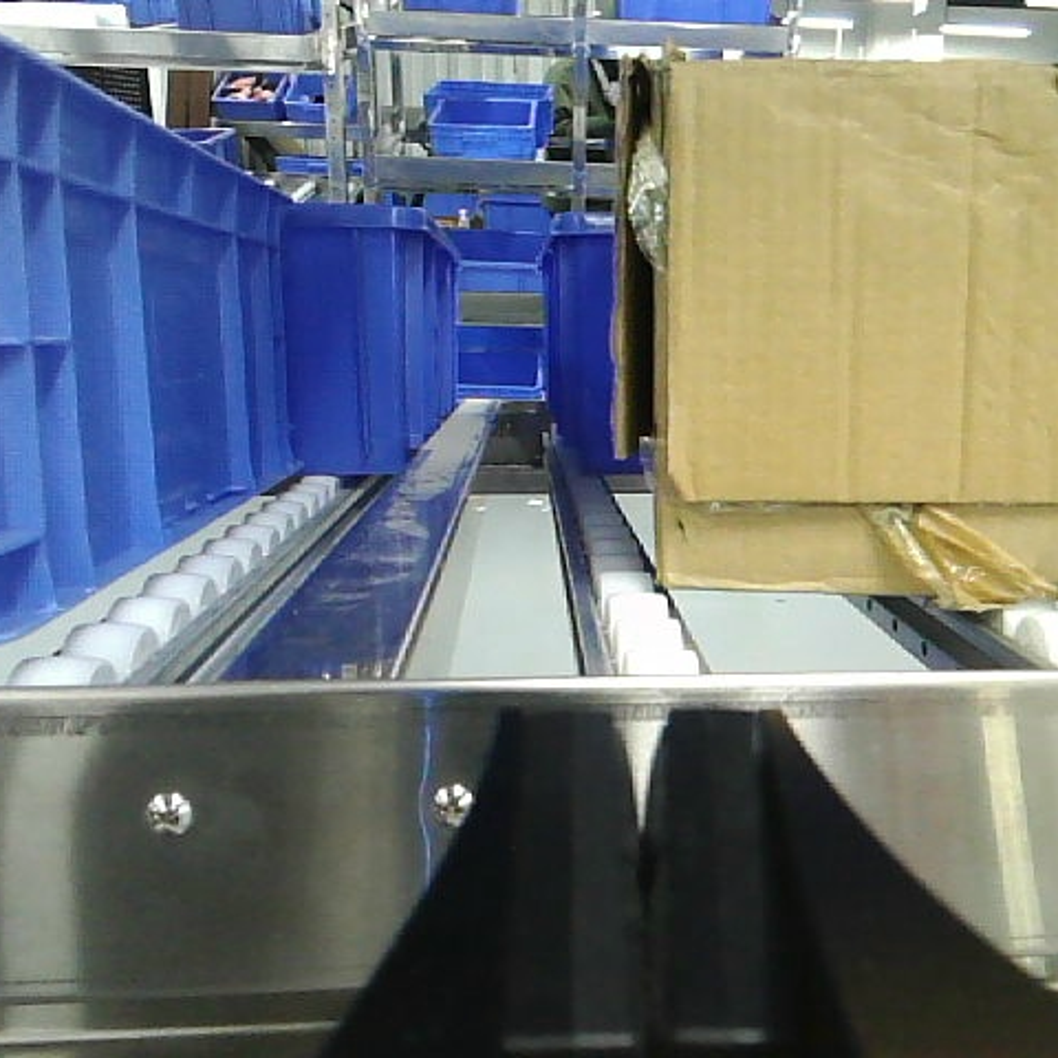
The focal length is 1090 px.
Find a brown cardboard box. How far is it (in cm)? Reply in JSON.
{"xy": [995, 307], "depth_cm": 39.1}
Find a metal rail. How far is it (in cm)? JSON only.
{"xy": [199, 816], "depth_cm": 21.9}
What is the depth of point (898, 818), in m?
0.242
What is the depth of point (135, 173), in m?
0.394
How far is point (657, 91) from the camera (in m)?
0.394
